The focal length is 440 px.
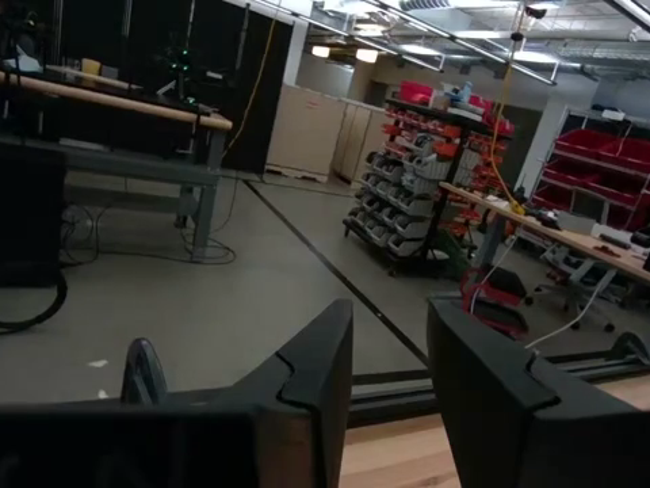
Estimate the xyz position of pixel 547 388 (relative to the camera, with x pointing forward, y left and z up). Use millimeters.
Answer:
(60, -32, -21)

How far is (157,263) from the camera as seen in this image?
2.45 meters

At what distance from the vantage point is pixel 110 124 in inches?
87.18

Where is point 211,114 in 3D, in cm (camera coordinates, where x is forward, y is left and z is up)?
(243.3, 61.0, 70.2)

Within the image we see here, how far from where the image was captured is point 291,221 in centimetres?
368.9

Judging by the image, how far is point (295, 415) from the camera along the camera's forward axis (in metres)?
0.06

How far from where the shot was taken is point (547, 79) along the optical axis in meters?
4.66

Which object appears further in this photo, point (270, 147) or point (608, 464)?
point (270, 147)

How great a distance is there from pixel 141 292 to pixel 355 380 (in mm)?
1085

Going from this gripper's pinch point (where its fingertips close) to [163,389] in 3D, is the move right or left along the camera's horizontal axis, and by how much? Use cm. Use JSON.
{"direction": "left", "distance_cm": 13.5}

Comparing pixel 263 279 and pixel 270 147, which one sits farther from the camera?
pixel 270 147

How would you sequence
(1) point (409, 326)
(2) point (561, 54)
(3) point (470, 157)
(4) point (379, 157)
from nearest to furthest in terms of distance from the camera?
(1) point (409, 326) → (3) point (470, 157) → (4) point (379, 157) → (2) point (561, 54)

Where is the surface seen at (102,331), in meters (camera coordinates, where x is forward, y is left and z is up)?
(1.781, 0.876, -0.346)

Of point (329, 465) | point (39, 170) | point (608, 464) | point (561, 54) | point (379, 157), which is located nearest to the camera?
point (608, 464)

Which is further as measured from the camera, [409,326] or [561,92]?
[561,92]

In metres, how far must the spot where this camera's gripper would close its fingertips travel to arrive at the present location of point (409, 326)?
2.40

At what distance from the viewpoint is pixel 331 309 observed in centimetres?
9.9

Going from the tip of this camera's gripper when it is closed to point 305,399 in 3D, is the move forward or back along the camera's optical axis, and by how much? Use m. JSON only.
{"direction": "back", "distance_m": 0.048}

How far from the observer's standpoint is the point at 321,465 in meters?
0.06

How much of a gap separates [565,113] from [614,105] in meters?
0.60

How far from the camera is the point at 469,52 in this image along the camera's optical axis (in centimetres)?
489.9

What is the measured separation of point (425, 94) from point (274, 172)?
231.4cm

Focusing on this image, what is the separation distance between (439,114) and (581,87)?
8.994 ft

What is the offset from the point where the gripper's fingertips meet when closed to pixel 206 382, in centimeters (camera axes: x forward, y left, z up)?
(153.1, 45.1, -49.2)

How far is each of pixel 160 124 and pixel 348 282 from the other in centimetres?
140.1

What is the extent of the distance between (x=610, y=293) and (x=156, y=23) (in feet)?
13.98

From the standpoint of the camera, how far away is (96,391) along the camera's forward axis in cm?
148.0
